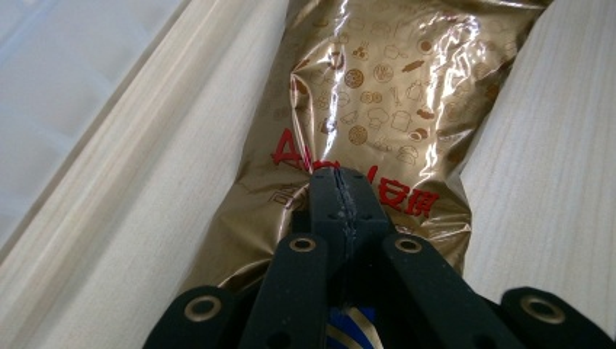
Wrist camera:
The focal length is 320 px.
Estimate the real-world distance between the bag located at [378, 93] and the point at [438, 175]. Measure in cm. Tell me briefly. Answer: Roughly 3.0cm in a straight line.
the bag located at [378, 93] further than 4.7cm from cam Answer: Yep.
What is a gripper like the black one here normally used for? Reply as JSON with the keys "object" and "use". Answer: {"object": "gripper", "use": "grasping and holding objects so they can be picked up or moved"}
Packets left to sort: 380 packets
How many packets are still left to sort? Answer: There are 380 packets left to sort.
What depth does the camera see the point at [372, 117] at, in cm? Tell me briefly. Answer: About 9.5cm from the camera.
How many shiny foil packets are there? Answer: Just one
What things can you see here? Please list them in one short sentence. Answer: I can see a shiny gold packet with red lettering, a black gripper, a pale streaked surface and part of a translucent whitish object in the corner.
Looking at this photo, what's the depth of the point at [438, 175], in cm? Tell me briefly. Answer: Depth: 9.3cm.
